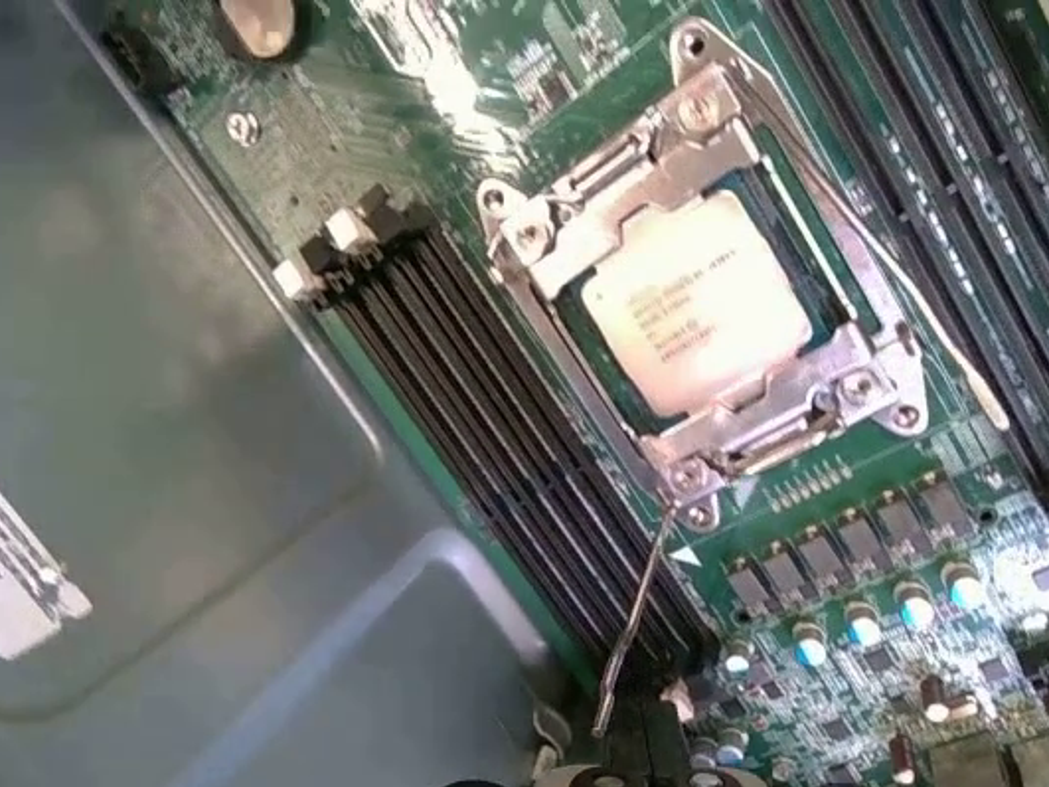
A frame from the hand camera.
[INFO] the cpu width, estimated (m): 0.042
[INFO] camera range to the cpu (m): 0.177
